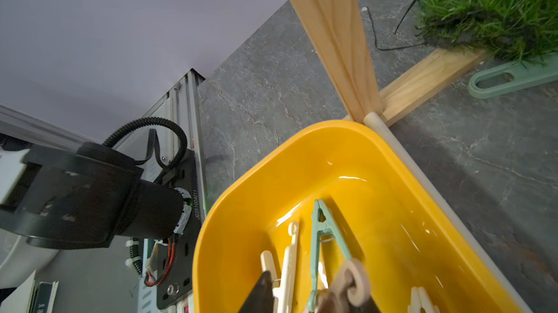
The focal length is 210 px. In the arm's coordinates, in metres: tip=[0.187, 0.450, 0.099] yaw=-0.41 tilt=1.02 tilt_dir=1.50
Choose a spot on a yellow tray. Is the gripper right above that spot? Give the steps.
Yellow tray: at (336, 163)
Spot straight below the gripper: (361, 283)
Gap right in the image ≈ -0.008 m
Gap up in the image ≈ 0.088 m
Image right, in the arm's axes = (cos(yaw), sin(yaw)) = (cos(-0.41), sin(-0.41)) = (0.917, -0.399)
Image up, in the arm's axes = (-sin(yaw), cos(yaw)) = (0.399, 0.917)
Move = gap right × image right + gap up × image up = -0.008 × (0.917, -0.399) + 0.088 × (0.399, 0.917) = (0.028, 0.084) m
New position = tip + move = (0.187, 0.450) + (0.028, 0.084) = (0.215, 0.534) m
Length of the move = √(0.028² + 0.084²) = 0.089 m
Lined up (within 0.02 m)? 0.089 ≥ 0.02, so no
